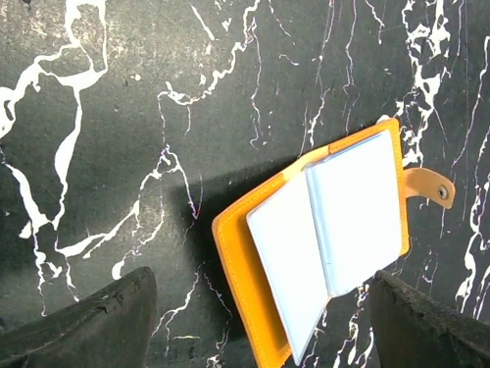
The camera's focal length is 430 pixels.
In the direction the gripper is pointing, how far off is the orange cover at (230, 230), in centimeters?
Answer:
4.4
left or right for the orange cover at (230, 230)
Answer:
left
